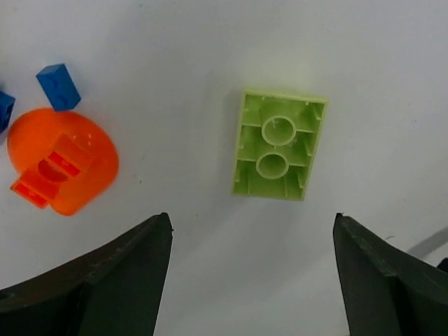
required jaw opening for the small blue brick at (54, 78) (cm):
1.1
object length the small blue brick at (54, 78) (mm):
18
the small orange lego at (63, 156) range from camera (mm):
154
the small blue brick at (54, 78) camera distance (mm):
145
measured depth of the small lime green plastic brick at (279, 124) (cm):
15.0
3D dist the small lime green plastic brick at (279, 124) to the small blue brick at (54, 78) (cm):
8.7
